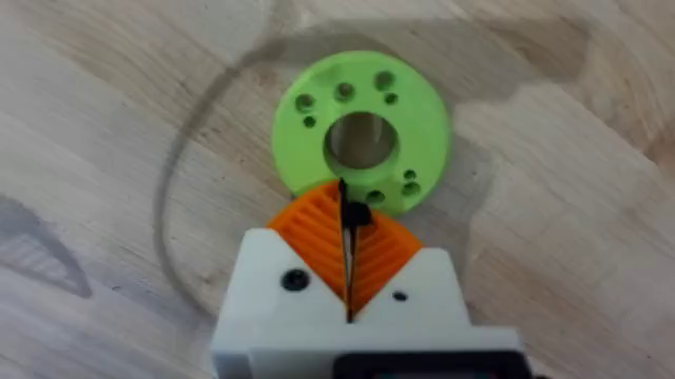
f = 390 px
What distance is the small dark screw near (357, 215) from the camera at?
Depth: 0.178 m.
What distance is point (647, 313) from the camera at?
Depth: 0.246 m.
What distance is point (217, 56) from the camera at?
Depth: 0.199 m.
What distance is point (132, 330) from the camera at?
Depth: 0.249 m.
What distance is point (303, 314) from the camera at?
Depth: 0.126 m.
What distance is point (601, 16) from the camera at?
Depth: 0.194 m.
